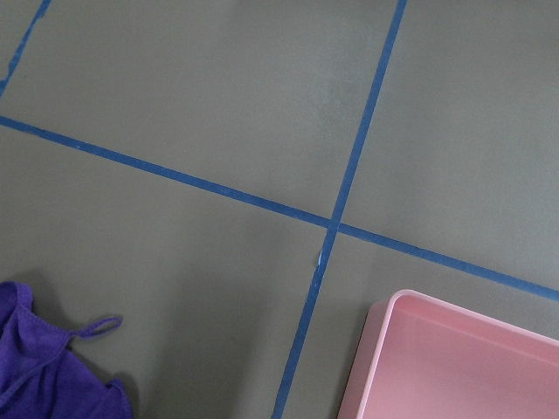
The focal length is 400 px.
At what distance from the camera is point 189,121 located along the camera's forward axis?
446mm

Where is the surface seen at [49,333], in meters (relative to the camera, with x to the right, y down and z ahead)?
(-0.215, 0.116, 0.374)

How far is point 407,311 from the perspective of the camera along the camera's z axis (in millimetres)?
398

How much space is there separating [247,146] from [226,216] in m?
0.080

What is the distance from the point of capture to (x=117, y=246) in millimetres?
417

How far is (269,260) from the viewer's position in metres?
0.414

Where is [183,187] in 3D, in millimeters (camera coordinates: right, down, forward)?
(-103, -22, 430)

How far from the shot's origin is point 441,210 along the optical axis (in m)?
0.426

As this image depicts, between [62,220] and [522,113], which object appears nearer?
[62,220]

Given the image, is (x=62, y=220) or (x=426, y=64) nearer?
(x=62, y=220)

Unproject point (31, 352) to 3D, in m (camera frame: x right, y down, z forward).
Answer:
(-0.230, 0.133, 0.371)

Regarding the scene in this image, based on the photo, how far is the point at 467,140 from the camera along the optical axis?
44.3 centimetres

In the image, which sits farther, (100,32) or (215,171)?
(100,32)

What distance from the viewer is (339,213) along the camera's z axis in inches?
16.74

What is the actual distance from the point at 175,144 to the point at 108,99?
0.093 m

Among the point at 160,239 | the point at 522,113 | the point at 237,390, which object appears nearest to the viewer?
the point at 237,390

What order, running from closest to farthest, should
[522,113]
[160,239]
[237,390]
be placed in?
1. [237,390]
2. [160,239]
3. [522,113]

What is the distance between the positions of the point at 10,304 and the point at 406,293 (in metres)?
0.366

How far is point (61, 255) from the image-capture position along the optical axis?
41.4cm

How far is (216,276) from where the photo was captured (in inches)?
16.18

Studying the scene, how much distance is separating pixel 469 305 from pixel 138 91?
42.0 centimetres

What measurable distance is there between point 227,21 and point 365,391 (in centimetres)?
41.4
